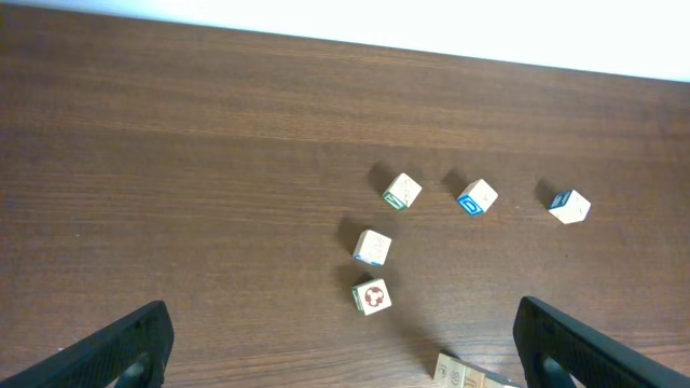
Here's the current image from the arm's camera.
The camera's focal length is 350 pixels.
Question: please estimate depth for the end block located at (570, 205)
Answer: 0.452 meters.

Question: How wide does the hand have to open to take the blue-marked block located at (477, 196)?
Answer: 0.042 meters.

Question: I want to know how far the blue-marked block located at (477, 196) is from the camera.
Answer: 0.427 meters.

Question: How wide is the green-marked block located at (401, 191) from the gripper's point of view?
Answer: 0.034 meters.

